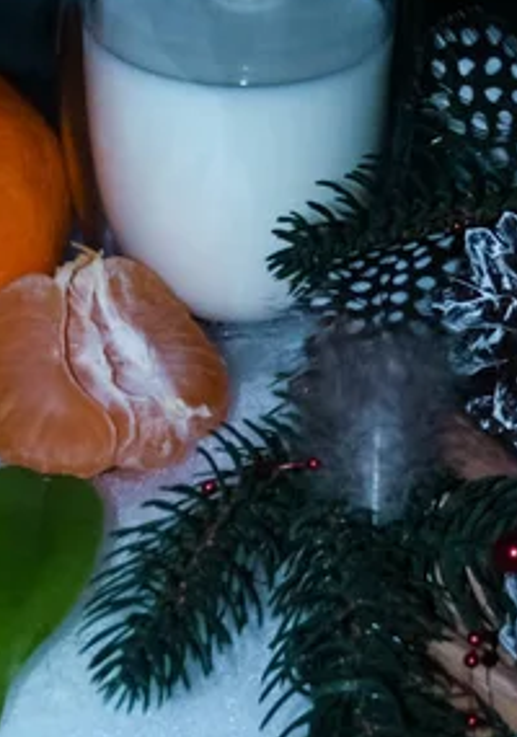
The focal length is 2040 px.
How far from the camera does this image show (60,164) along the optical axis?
0.68m

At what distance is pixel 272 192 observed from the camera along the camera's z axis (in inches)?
25.4

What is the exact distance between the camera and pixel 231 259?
659 mm

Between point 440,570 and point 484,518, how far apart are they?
0.02m

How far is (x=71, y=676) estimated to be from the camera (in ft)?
1.85

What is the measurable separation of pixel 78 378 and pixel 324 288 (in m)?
0.08

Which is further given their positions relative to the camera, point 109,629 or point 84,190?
point 84,190

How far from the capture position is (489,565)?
520 millimetres

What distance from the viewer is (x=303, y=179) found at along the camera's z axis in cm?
64

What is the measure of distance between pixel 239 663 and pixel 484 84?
0.20m

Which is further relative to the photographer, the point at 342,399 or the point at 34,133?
the point at 34,133

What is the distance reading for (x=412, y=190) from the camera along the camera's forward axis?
0.61 meters

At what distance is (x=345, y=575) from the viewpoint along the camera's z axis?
514 millimetres

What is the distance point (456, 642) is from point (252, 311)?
189 millimetres

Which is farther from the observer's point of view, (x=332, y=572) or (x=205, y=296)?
(x=205, y=296)

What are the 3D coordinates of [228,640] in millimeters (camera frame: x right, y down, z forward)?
(-8, 70, 527)

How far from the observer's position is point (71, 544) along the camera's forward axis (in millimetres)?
557

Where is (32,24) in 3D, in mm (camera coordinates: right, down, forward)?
(-124, -189, 1110)

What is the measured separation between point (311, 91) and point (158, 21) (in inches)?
2.1

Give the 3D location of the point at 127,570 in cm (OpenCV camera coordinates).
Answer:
(-3, 5, 54)

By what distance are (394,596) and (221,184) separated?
0.18m
